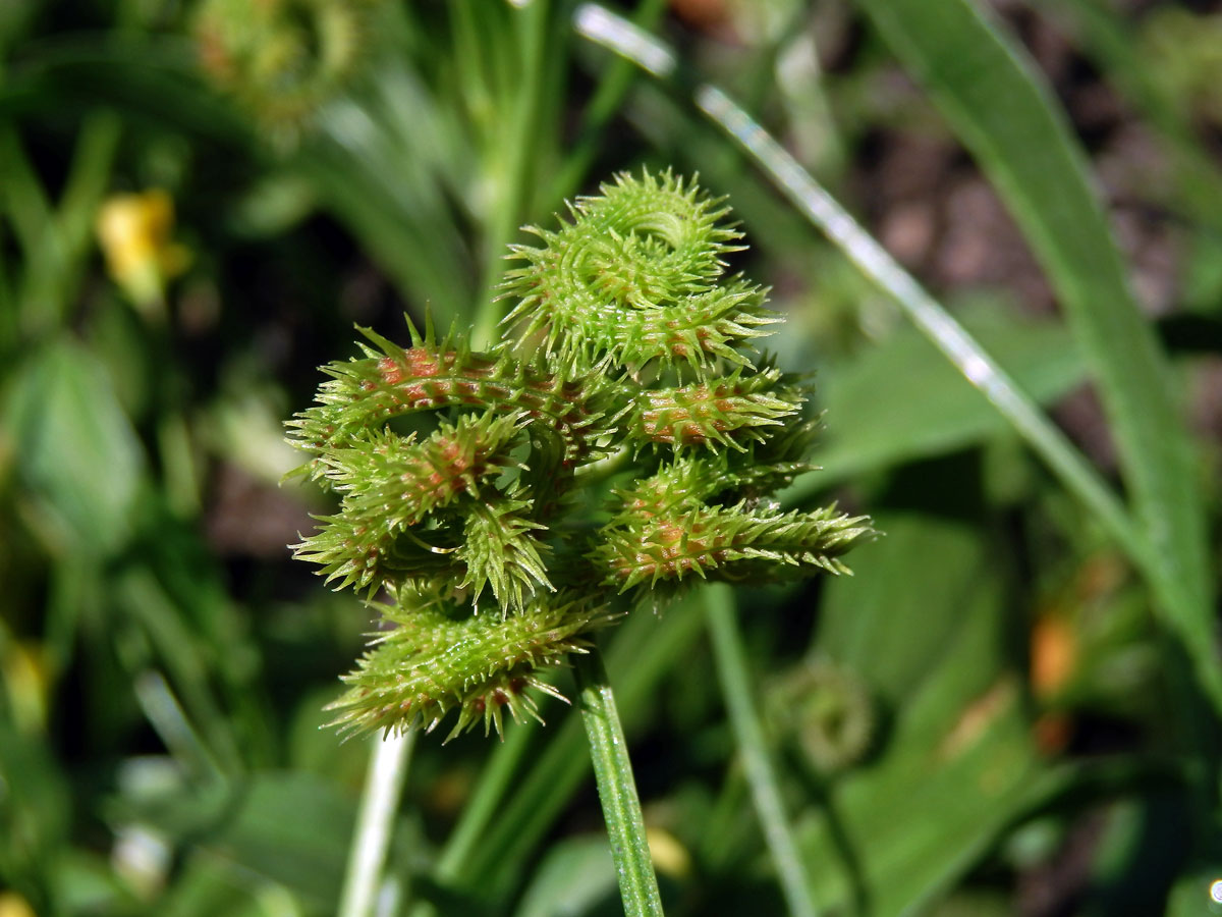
Which has the larger depth value, the spiny green seed pod located at (552, 461) or the yellow flower in background located at (141, 244)?
the yellow flower in background

Let me know the depth of the spot at (26, 691). No need to be exact. Don't use digits.
three inches

Estimate depth: the broad green leaf located at (930, 396). No need to be exact. Don't use digits.
three inches

Tell me how far into the scene the spot at (133, 647) sits, measured from the camera. No need to be exact. Don't use digits.
three inches

how far is it the yellow flower in background located at (141, 244) to the spiny green seed pod located at (552, 461)
No need to be exact. Don't use digits.
two inches

Let me check the distance from the spot at (961, 578) to the spot at (26, 691). No need to be exact. Don't use digits.
two inches

How far off is the spot at (156, 549) from whoever took this picture? No need to be exact. Don't use digits.
three inches

